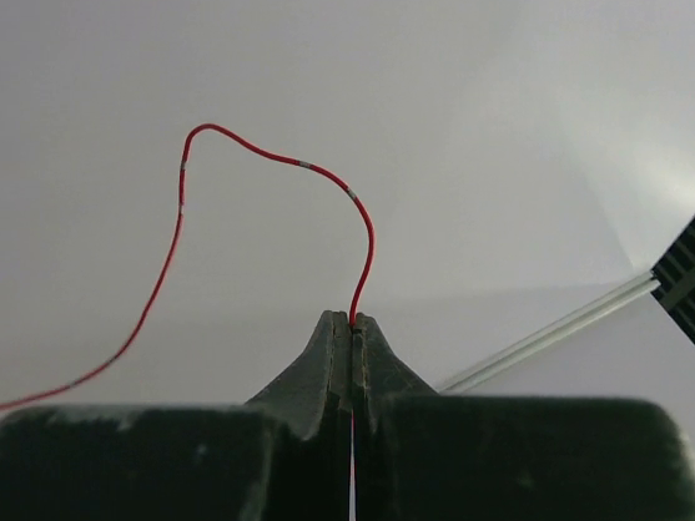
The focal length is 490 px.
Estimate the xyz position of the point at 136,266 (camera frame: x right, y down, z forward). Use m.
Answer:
(-0.117, 0.003, 0.275)

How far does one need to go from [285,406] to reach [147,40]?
0.157 meters

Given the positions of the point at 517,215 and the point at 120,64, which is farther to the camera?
the point at 517,215

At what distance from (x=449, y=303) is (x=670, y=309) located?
9.410 ft

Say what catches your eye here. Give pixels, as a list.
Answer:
- thin red cord (301, 163)

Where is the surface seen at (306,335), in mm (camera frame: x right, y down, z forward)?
(-38, 71, 460)

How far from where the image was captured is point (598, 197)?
0.521m

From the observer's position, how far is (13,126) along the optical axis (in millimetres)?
182

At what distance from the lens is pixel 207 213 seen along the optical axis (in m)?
0.267

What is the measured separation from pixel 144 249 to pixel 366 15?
0.165 meters

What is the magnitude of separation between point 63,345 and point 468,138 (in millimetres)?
290

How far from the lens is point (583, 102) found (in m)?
0.355

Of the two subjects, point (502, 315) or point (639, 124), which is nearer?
point (639, 124)

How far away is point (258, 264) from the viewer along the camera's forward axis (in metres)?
0.329

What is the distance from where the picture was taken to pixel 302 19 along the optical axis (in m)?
0.200

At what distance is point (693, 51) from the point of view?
0.365m

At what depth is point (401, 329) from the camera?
56.5 cm

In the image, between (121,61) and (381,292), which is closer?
(121,61)
